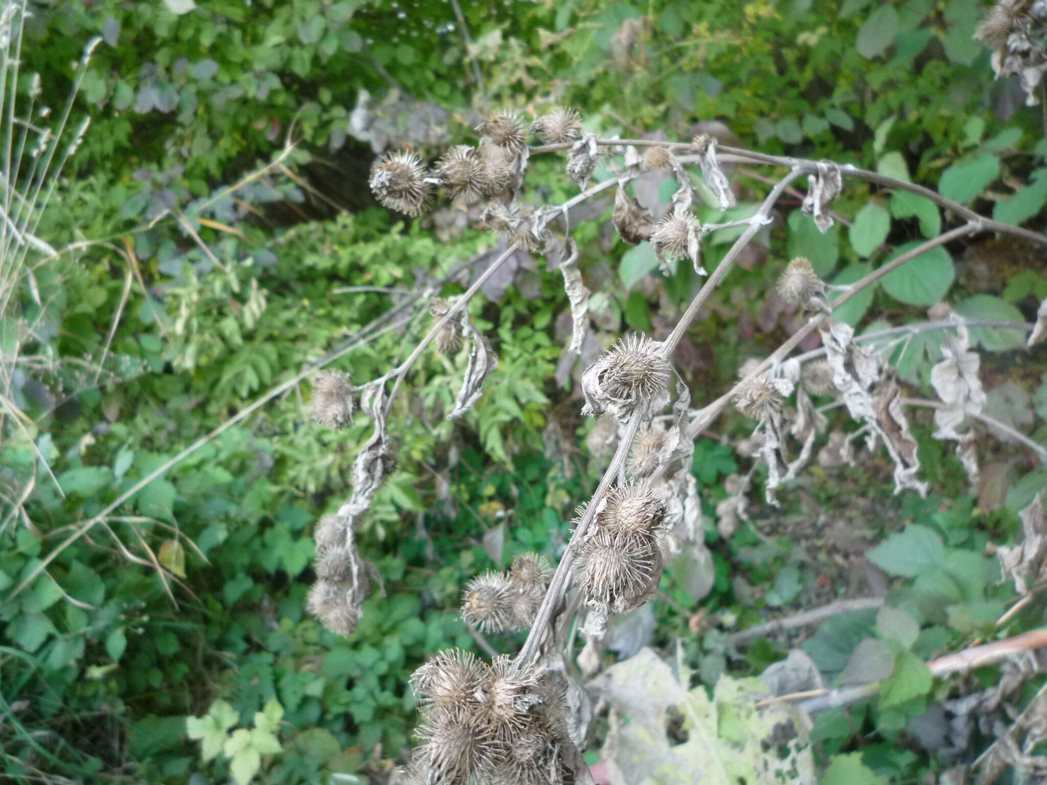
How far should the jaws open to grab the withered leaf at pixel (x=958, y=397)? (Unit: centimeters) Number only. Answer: 2.3
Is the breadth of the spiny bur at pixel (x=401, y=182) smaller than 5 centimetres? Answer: yep
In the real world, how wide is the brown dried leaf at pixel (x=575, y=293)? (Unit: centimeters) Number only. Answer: 0.9
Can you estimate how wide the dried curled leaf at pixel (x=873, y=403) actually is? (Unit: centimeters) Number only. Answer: 2.4
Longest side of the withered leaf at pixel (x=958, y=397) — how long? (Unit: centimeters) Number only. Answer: 7.9
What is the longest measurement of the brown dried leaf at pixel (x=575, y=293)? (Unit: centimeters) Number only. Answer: 5.0
